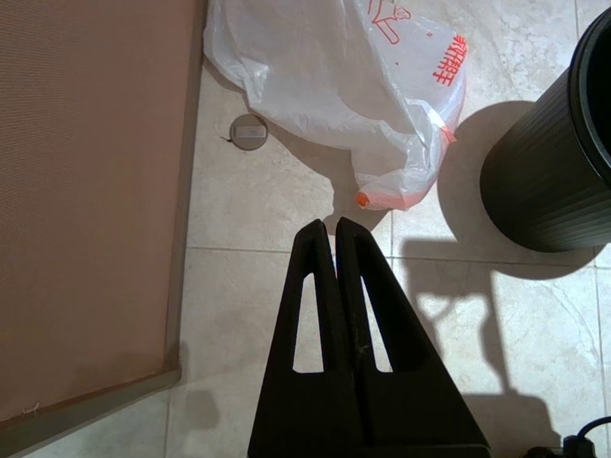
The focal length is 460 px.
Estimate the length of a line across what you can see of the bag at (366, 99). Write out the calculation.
Real size ~ 39.4 cm
Edge pixels: (205, 28), (453, 138)
Size in the image = sqrt((453 - 205)**2 + (138 - 28)**2) = 271 px
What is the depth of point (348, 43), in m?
0.53
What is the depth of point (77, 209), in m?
0.34
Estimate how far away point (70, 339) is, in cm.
34.0
